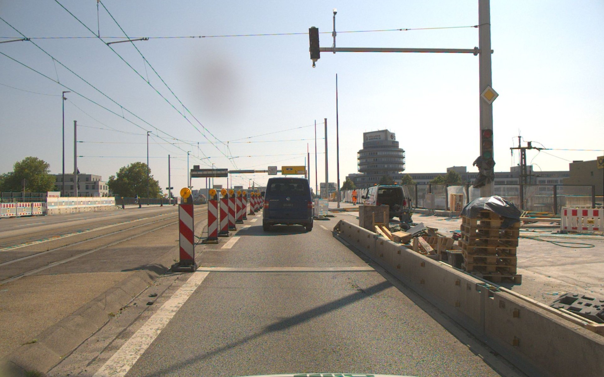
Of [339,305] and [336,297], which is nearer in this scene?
[339,305]

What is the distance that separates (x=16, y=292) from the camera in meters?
6.99

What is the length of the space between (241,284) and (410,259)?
2.83 meters

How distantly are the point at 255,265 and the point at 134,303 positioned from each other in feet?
12.2

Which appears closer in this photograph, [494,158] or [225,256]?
[225,256]

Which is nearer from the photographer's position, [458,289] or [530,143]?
[458,289]

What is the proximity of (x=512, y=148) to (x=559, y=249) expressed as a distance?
3395 centimetres

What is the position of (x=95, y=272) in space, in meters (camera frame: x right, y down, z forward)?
(-3.54, 1.39, 8.50)

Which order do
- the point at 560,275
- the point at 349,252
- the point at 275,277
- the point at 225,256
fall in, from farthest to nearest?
the point at 349,252 → the point at 225,256 → the point at 560,275 → the point at 275,277

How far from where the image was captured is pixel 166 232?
662 inches

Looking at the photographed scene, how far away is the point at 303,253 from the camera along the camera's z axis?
40.4 feet

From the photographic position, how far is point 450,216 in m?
33.1

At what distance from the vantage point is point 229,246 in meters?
13.6

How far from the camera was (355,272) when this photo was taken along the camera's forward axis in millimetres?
9470

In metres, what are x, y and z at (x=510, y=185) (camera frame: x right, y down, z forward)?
(12.68, -0.02, 31.73)

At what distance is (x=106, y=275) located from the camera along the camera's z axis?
8.16 m

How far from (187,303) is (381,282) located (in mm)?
3282

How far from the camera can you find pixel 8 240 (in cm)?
1533

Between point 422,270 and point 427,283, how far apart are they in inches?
12.3

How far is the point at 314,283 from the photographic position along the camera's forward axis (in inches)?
330

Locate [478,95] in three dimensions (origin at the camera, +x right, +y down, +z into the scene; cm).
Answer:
(487, -246, 1448)

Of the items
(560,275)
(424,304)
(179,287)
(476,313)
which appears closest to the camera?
(476,313)

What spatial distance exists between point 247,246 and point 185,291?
617 centimetres
